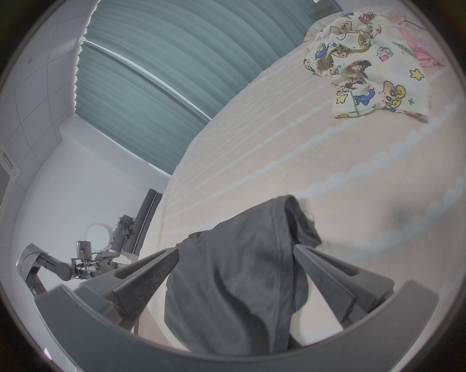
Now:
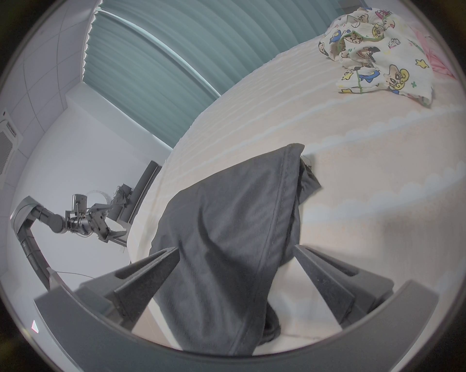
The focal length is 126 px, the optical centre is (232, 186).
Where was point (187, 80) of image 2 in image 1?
[177, 107]
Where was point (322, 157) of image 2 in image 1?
[330, 199]
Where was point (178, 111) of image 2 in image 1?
[171, 138]
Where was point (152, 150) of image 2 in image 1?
[150, 178]
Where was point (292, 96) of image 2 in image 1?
[287, 124]
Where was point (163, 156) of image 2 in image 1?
[161, 184]
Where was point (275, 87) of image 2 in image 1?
[267, 112]
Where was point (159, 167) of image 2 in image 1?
[159, 195]
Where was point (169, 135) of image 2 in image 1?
[165, 161]
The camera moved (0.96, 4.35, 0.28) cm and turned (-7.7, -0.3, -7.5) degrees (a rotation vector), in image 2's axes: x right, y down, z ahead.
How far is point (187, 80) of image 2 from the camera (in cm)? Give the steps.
Match in image 1: (177, 107)
Lens distortion: too large to triangulate
Depth by eye: about 120.3 cm
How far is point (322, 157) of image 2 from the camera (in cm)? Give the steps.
Match in image 1: (330, 199)
Lens distortion: too large to triangulate
Depth by eye: about 11.5 cm
